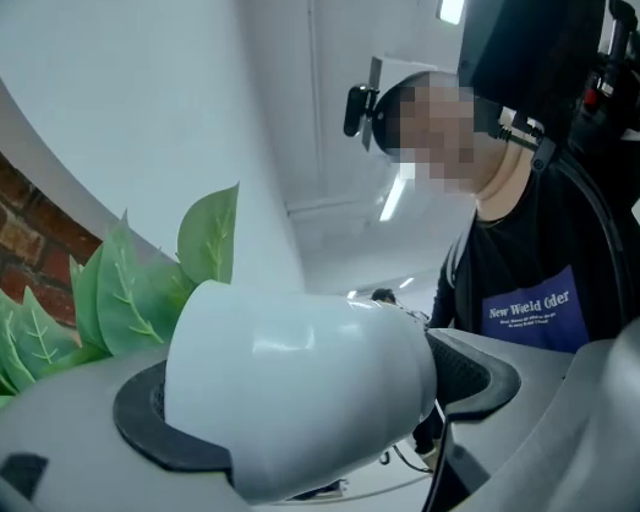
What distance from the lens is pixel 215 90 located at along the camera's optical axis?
48.9 centimetres

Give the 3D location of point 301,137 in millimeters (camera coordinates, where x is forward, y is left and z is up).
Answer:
(1802, 208, 1287)

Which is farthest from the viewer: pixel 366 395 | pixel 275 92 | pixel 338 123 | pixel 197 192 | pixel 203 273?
pixel 338 123

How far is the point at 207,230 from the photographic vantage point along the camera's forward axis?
4.08 inches

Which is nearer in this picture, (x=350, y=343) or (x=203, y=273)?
(x=350, y=343)

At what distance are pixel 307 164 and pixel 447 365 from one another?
238.7 cm

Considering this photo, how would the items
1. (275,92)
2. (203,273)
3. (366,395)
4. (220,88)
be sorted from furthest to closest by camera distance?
(275,92) > (220,88) > (203,273) > (366,395)

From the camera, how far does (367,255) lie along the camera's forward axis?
399.7 cm

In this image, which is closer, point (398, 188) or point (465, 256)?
point (465, 256)

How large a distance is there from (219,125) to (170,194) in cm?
43.0

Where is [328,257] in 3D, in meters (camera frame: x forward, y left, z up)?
(3.952, -0.183, -0.041)

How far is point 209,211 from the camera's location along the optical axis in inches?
4.12

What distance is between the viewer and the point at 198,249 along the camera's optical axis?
0.331 ft

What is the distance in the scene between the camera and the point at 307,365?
0.181 ft

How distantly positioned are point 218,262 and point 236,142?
87.6 centimetres

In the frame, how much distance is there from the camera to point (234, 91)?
0.691 metres

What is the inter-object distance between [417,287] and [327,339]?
183.63 inches

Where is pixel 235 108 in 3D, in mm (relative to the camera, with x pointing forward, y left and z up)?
(712, 420, 715)

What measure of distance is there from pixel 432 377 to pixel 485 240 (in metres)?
0.238

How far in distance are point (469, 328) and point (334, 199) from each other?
7.456 ft

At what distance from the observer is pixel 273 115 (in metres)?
1.525

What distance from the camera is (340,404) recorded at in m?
0.050

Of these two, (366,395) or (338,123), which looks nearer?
(366,395)
